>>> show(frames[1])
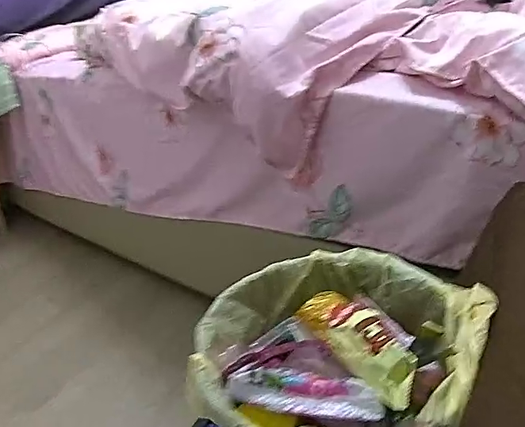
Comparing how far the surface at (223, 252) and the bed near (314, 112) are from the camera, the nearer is the bed near (314, 112).
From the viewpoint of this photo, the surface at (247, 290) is 42.4 cm away.
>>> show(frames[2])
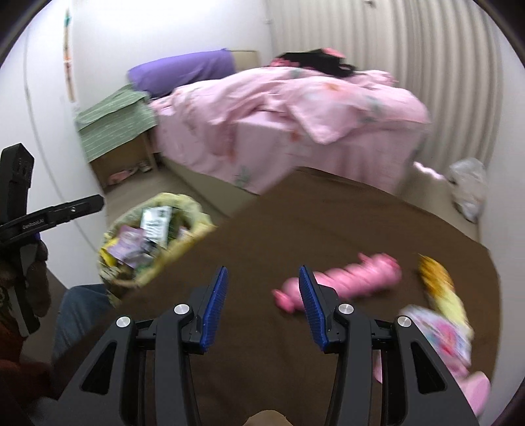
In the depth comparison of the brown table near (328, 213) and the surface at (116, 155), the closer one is the brown table near (328, 213).
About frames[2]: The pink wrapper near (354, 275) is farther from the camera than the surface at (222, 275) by 9.8 cm.
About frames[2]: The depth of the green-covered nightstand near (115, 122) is 120.2 cm.
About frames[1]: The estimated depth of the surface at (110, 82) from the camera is 106.0 cm.
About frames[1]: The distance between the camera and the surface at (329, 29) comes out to 73.1 cm.
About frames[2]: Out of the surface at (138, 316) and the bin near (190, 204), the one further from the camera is the bin near (190, 204).
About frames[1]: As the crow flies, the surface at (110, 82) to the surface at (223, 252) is 47.6 cm.
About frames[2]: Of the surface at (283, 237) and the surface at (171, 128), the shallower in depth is the surface at (283, 237).
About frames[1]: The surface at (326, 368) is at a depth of 35.2 cm.
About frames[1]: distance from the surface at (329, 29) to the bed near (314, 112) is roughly 13.8 cm
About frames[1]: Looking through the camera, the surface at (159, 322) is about 114.1 cm away.
